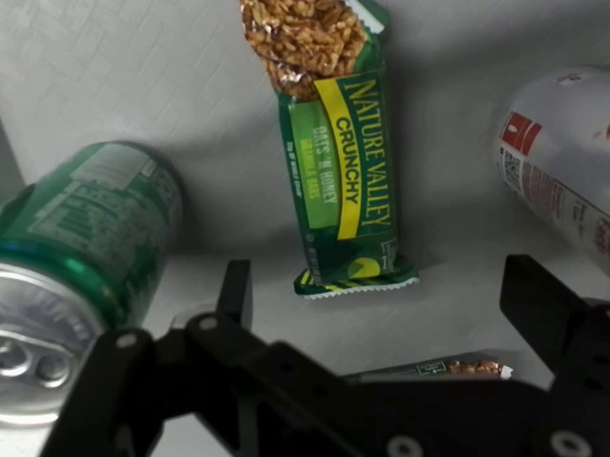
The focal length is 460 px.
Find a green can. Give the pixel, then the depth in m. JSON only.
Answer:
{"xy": [50, 278], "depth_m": 0.109}

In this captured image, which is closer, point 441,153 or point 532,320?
point 532,320

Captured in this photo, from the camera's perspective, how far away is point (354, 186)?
18.8cm

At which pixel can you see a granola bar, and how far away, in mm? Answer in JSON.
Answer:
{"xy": [342, 165], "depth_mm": 184}

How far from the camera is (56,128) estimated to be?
194 millimetres

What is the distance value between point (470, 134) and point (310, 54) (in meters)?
0.081

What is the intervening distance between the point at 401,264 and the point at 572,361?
122 millimetres

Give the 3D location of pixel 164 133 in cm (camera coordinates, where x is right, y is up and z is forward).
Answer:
(-6.1, 4.1, 19.7)

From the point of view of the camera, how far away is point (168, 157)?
20.1cm

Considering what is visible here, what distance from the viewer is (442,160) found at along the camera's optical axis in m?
0.207

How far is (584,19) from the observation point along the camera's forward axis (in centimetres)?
18.4

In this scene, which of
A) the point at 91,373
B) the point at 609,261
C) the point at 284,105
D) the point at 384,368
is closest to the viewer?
the point at 91,373

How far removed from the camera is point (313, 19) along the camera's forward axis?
6.56 inches

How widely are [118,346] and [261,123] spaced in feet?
0.395

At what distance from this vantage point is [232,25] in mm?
180

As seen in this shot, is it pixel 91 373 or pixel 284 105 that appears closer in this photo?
pixel 91 373

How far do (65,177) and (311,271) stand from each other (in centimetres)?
10.8

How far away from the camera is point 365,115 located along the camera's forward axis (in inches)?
6.87

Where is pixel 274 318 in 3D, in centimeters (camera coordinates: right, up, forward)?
(-1.6, -4.7, 24.1)
